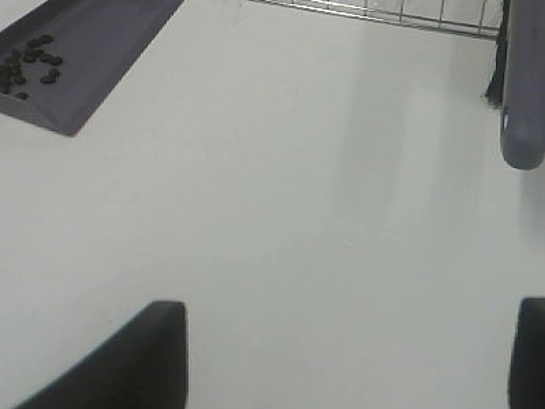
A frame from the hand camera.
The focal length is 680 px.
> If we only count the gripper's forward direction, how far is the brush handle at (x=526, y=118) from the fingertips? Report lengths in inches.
11.2
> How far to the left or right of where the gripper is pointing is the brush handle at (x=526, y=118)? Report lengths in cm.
right 11.1
